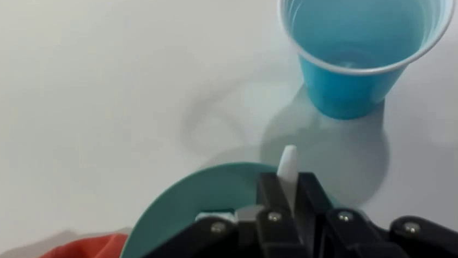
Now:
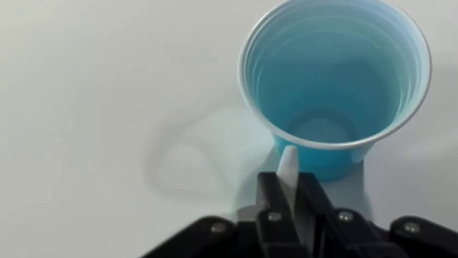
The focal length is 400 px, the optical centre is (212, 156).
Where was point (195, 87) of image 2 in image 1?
[229, 30]
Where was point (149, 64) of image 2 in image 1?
[186, 8]
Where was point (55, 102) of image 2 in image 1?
[98, 42]
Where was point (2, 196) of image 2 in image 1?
[51, 126]
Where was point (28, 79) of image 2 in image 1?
[73, 21]
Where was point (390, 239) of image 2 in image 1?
on the gripper
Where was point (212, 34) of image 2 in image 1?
out of view
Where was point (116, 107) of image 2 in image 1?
[154, 48]
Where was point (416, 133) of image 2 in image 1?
[437, 77]
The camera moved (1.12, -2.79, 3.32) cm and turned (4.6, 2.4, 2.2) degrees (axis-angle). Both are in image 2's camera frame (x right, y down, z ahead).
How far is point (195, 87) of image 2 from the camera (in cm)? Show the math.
In image 1: (229, 30)
Lens distortion: small
Without the rotation = (229, 30) rotated by (-4.6, -2.4, -2.2) degrees = (208, 64)
Parallax in y = 64 - 87 = -23 px
Pixels from centre = 64 - 156 = -92 px
Depth = (focal length · move down - pixels from centre · move ahead) / parallax = (400 · (-2.79) - (-92) · 3.32) / (-23) = (-1116 - (-305.44)) / (-23) = -810.56 / (-23) = 35.2 cm
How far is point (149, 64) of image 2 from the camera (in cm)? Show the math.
In image 1: (186, 8)
Lens distortion: small
Without the rotation = (186, 8) rotated by (-4.6, -2.4, -2.2) degrees = (165, 44)
Parallax in y = 44 - 64 = -20 px
Pixels from centre = 44 - 156 = -112 px
Depth = (focal length · move down - pixels from centre · move ahead) / parallax = (400 · (-2.79) - (-112) · 3.32) / (-20) = (-1116 - (-371.84)) / (-20) = -744.16 / (-20) = 37.2 cm
